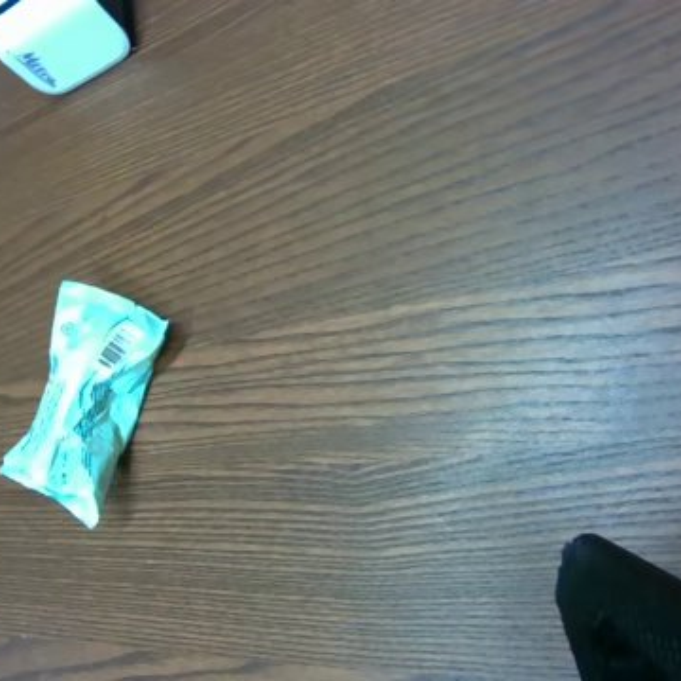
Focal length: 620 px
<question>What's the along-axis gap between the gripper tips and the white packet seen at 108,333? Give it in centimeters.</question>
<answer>25.0 centimeters</answer>
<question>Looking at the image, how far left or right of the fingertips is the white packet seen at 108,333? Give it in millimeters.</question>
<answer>94 millimeters to the left</answer>
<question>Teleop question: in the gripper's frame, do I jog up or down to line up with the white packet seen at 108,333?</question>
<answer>down</answer>
